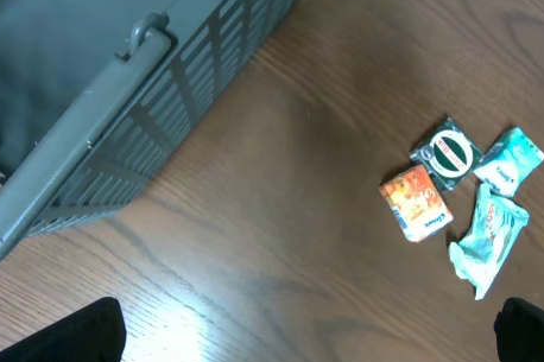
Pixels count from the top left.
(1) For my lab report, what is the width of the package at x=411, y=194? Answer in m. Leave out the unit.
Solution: 0.054
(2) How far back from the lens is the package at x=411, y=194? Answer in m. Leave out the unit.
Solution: 0.430
